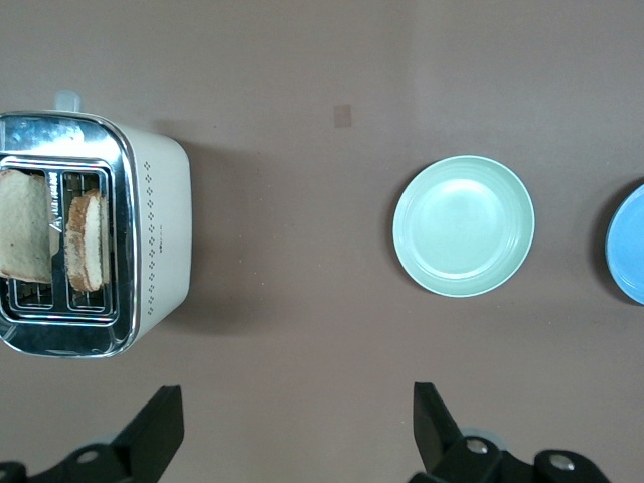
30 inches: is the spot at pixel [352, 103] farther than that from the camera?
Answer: No
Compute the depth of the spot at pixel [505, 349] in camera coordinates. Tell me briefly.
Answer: 23.4 inches, roughly.
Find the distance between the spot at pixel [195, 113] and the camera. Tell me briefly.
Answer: Roughly 21.1 inches.
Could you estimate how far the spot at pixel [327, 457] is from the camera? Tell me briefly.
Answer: Close to 24.4 inches.
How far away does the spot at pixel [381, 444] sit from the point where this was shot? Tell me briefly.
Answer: Approximately 24.3 inches.
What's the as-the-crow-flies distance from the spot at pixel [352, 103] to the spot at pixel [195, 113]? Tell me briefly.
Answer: Approximately 8.5 inches.
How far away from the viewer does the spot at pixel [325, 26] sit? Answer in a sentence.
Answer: Its depth is about 20.5 inches.
